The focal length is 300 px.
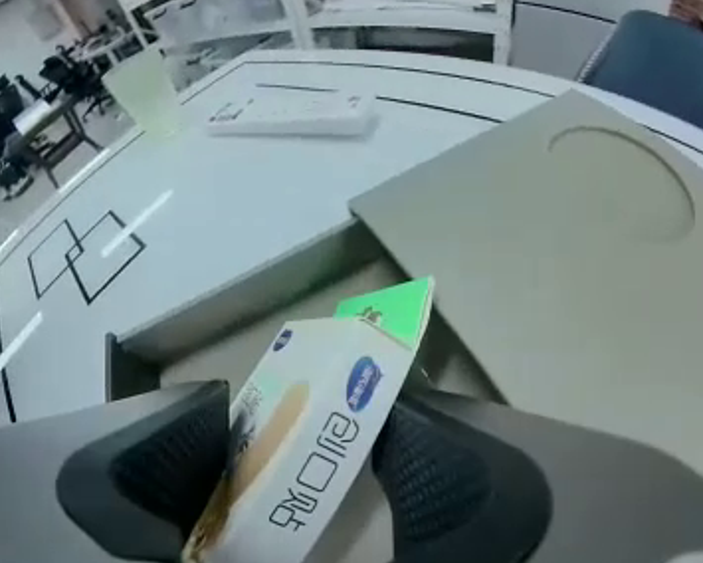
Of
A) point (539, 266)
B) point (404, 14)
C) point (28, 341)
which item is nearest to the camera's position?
point (539, 266)

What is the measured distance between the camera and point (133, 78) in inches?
9.43

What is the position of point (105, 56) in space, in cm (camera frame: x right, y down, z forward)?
(-331.1, -302.6, 253.0)

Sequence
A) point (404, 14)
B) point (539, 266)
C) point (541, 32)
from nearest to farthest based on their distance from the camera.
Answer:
point (539, 266) → point (541, 32) → point (404, 14)

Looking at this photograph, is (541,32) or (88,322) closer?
(88,322)

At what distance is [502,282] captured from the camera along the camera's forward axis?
10.2 centimetres

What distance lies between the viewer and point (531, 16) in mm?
780

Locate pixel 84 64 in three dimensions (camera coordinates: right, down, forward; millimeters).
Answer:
(-3704, -2973, 2485)

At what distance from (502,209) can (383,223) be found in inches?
1.99

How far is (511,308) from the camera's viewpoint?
3.84 inches

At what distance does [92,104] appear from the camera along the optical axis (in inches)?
103.73

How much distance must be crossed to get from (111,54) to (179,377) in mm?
4479

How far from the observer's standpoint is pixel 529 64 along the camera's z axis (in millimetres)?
942

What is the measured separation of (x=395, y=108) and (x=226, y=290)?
23.3 cm

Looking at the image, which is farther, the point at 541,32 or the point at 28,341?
the point at 541,32

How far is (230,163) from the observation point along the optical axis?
0.25 m

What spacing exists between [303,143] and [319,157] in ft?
0.09

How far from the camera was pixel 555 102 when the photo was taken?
0.513 feet

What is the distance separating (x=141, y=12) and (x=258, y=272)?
3.30 meters

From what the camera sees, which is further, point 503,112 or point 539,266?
point 503,112

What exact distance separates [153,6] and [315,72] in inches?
109.08

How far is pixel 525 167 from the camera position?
133 millimetres

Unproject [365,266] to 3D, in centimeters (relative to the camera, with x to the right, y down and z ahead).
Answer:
(0.8, -0.8, 16.4)
